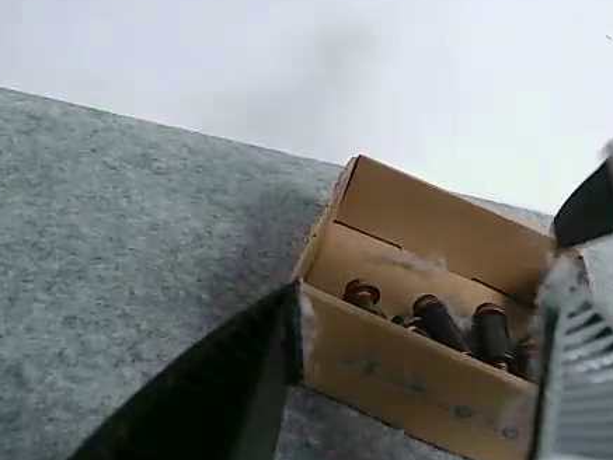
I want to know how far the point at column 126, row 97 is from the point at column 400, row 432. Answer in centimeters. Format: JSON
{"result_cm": 28.0}
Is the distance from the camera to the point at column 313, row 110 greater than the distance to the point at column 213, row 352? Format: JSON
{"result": true}
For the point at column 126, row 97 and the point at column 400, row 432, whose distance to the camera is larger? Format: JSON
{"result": "point at column 126, row 97"}
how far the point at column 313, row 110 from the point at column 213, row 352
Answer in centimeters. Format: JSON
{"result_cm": 36.7}
